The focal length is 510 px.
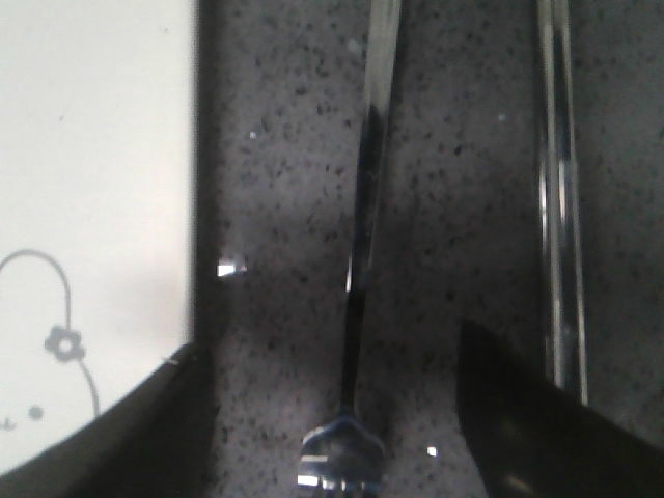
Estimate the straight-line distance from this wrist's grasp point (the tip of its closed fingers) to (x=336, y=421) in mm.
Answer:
45

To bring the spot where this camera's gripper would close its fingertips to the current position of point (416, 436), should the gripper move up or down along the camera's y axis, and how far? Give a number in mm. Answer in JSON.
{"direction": "down", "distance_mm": 29}

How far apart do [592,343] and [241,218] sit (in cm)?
11.0

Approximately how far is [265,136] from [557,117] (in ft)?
0.271

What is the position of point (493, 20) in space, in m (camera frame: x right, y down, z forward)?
(0.045, -0.060, 0.142)

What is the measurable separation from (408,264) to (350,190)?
28mm

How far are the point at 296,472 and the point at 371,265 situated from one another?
6.9cm

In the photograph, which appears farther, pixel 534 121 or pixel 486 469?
pixel 534 121

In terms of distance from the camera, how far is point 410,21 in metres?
0.143

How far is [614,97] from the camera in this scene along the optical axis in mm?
144

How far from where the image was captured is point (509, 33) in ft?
0.468

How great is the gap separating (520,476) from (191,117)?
0.385 feet

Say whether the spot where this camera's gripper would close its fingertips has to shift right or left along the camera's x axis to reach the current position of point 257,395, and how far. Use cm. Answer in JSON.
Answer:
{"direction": "left", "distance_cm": 2.5}

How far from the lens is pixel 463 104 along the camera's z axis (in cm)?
14.5

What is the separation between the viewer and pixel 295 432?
15.8 cm

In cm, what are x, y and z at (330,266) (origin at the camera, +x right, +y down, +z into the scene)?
(0.0, 0.9, 15.1)

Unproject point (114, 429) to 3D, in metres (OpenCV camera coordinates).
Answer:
(-0.033, 0.029, 0.079)

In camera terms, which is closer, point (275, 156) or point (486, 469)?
point (486, 469)

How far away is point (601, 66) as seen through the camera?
14.3 centimetres

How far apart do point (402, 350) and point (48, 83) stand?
0.128m

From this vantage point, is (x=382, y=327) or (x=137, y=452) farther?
(x=382, y=327)

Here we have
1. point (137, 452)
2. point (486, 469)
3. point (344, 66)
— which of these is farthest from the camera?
point (344, 66)

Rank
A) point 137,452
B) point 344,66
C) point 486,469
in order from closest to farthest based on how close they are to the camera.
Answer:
point 137,452 < point 486,469 < point 344,66

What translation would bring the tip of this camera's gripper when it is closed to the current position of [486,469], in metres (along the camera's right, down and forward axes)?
(0.028, 0.014, -0.014)

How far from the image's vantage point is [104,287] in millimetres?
152

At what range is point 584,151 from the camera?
146mm

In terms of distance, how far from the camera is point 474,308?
15.2 cm
